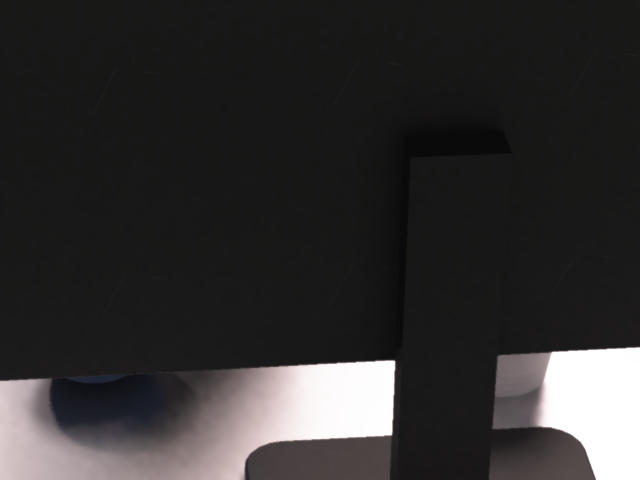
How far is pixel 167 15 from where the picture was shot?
108.6cm

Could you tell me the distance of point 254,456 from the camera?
1334mm

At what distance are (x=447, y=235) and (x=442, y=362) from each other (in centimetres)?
8.5

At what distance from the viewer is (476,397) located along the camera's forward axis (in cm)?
120.5

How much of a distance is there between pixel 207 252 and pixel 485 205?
15.7 cm

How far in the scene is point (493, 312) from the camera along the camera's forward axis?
1175mm

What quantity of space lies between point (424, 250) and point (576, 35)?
0.143m

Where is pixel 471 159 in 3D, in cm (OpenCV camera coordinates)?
(8.1, -4.3, 112.1)

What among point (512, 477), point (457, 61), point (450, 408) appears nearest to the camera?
point (457, 61)

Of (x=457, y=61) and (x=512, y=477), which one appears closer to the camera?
(x=457, y=61)

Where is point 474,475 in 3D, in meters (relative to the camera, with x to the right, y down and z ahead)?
(0.091, 0.139, 1.235)

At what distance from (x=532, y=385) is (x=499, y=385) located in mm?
25

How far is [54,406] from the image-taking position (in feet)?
4.571

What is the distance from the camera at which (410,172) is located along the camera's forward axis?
1121 millimetres

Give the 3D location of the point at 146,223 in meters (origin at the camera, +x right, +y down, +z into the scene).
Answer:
(-0.095, -0.009, 1.151)

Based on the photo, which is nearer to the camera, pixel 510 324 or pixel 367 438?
pixel 510 324

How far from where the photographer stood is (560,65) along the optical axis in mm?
1127

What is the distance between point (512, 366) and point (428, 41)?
0.346 metres

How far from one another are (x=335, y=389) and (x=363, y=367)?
0.033 meters

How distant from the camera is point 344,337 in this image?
1.205 meters

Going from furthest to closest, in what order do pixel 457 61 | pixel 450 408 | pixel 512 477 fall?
pixel 512 477 → pixel 450 408 → pixel 457 61

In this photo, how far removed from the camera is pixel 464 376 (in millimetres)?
1196

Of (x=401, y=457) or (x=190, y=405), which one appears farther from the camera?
(x=190, y=405)
